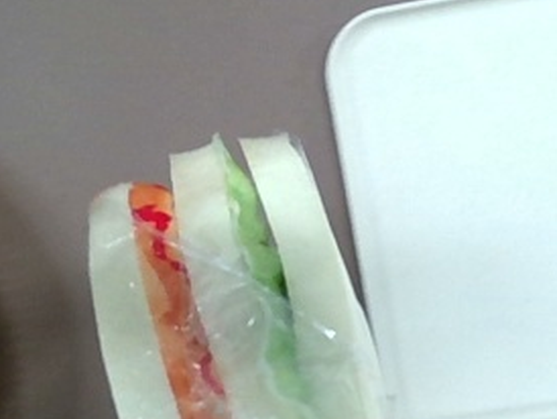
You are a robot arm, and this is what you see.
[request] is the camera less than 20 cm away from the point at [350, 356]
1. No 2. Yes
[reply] 2
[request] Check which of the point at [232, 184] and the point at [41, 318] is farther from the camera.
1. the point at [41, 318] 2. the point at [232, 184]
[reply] 1
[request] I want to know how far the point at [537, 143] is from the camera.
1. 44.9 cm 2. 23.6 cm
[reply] 1
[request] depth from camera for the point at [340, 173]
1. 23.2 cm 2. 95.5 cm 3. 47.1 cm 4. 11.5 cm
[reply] 3
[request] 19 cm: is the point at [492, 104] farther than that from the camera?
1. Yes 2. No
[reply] 1
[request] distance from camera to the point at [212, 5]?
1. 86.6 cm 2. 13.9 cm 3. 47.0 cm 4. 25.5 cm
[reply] 3
